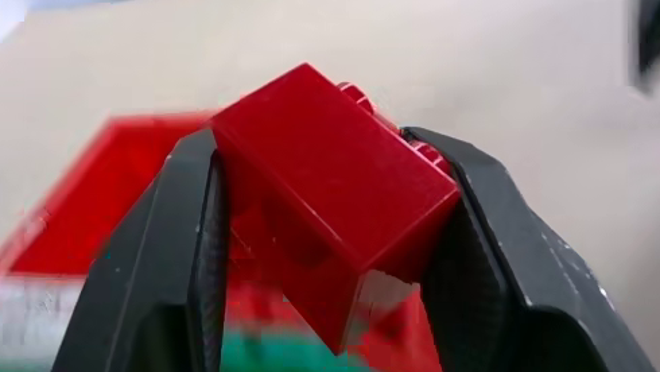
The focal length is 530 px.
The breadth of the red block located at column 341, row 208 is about 3.9 cm.
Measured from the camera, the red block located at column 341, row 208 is 7.3 cm away.
